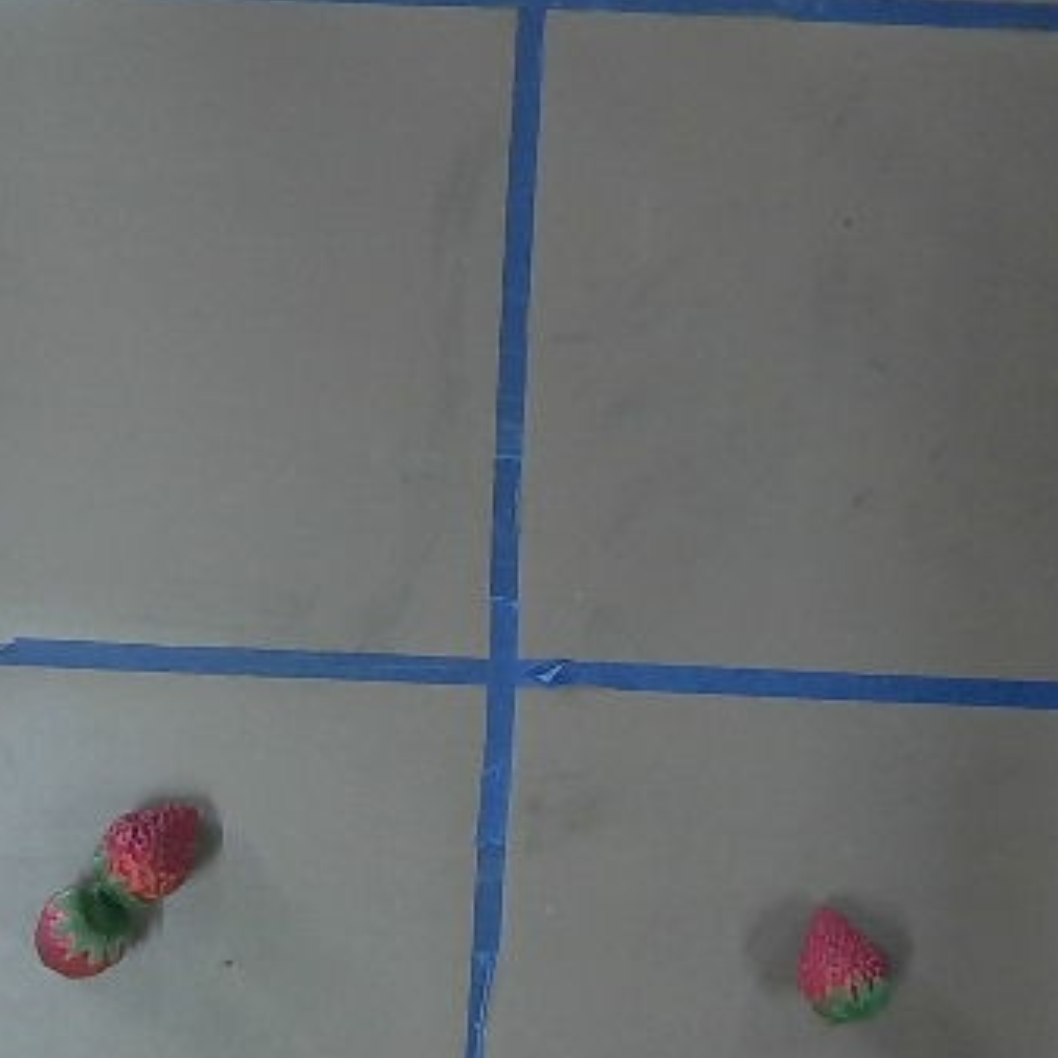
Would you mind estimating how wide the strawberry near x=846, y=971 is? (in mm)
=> 32 mm
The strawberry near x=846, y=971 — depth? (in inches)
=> 19.5 in
